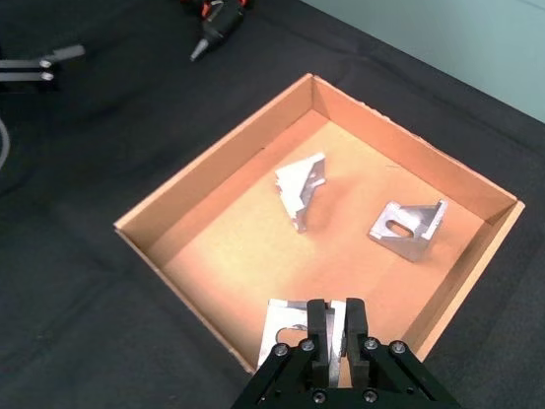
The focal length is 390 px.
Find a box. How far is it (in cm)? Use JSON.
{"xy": [215, 232], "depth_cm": 29.7}
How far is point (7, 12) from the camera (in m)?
0.450
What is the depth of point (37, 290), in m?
0.271
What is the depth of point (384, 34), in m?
0.756
